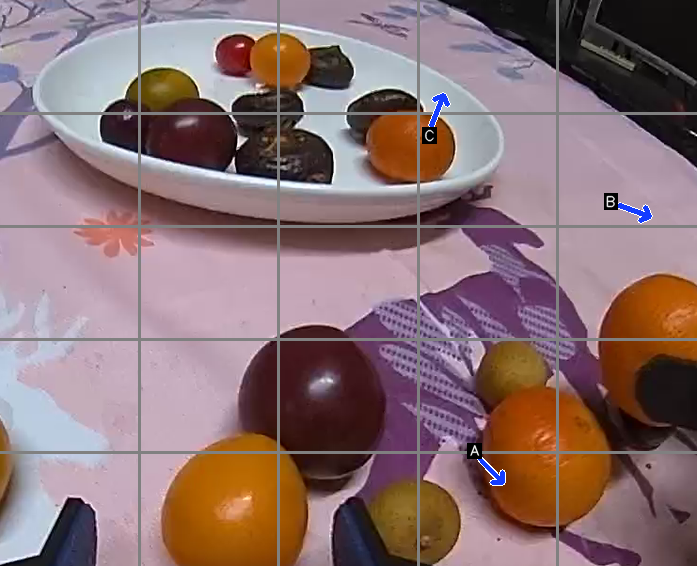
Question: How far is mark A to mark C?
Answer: 27.9 cm.

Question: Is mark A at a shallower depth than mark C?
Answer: Yes.

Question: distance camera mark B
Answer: 35.3 cm.

